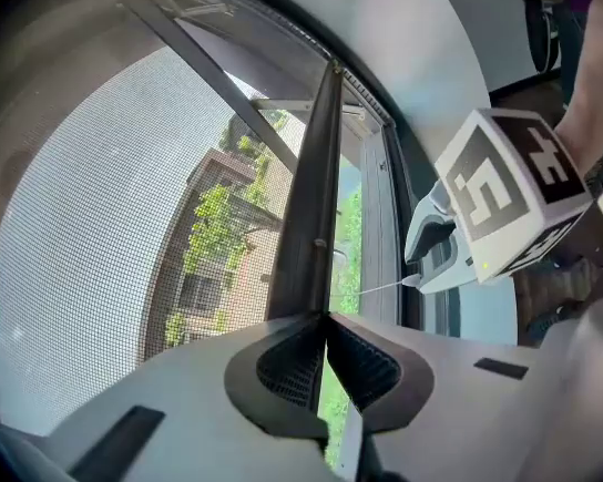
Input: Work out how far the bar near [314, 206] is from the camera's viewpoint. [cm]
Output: 12.4
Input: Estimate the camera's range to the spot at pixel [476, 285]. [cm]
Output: 55.8
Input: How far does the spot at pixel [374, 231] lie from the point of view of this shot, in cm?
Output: 31.8
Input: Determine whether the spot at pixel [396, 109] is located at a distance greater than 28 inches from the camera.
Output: Nope
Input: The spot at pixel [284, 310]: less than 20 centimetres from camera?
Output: Yep
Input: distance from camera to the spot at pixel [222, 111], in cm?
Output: 33.1
